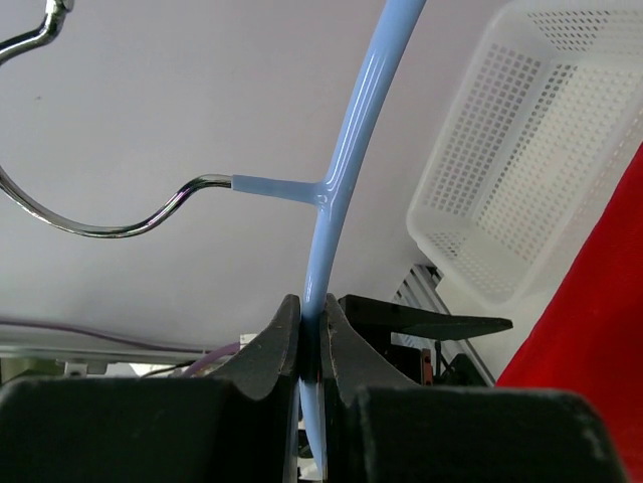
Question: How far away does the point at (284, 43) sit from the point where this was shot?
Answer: Estimated at 496 mm.

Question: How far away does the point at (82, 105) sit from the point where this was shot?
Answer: Estimated at 486 mm.

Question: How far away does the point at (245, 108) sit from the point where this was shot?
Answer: Estimated at 533 mm.

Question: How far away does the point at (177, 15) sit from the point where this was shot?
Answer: Estimated at 452 mm.

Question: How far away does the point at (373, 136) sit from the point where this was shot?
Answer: Estimated at 602 mm.

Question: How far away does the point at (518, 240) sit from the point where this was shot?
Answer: Estimated at 562 mm.

